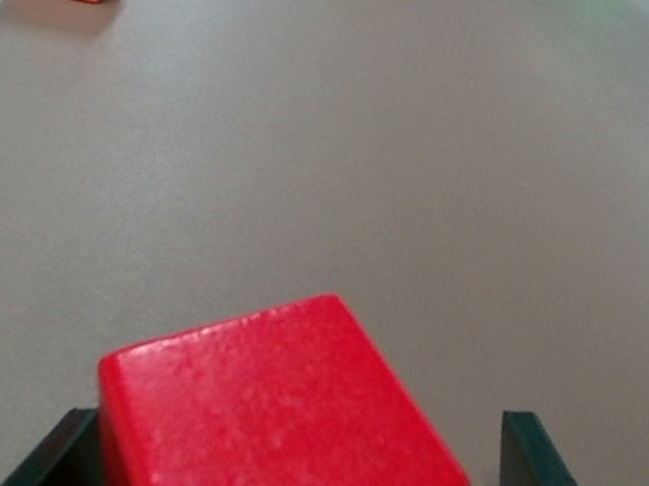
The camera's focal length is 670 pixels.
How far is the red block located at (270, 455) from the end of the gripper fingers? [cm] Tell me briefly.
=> Measured at the fingertips, my distance to the red block located at (270, 455) is 6.5 centimeters.
